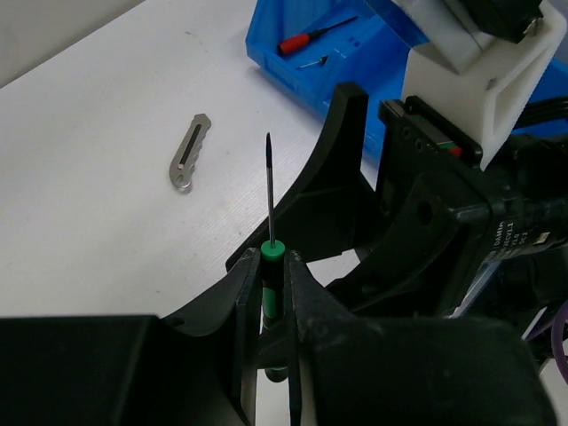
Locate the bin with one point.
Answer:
[266,60]

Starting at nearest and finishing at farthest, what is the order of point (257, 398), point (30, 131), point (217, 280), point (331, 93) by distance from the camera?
point (257, 398)
point (217, 280)
point (331, 93)
point (30, 131)

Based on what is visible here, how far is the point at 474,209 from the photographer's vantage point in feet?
0.347

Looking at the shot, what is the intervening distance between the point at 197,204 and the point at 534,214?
1.397 feet

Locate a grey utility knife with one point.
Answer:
(190, 153)

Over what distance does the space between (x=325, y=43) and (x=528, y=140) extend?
51.4cm

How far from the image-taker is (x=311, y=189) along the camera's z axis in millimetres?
182

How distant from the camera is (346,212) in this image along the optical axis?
0.647 feet

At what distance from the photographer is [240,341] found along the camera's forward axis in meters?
0.083

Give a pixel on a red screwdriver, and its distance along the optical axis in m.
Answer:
(306, 38), 0.580 m

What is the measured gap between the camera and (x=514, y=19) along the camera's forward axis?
0.331 feet

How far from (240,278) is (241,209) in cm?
39.6

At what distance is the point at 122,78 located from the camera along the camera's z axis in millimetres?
568

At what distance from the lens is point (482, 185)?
0.111 m

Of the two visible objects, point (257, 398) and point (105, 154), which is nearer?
point (257, 398)

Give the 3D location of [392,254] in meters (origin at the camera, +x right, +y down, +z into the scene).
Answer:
(0.039, 0.013, 0.128)

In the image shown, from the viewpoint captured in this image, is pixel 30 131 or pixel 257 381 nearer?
pixel 257 381

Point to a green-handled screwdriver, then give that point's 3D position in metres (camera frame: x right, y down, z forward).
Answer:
(272, 283), at (-0.006, 0.028, 0.151)

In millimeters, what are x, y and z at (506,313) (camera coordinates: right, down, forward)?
(282, 123, 442)

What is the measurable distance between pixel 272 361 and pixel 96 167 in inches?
18.48

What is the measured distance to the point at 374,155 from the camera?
19.78 inches
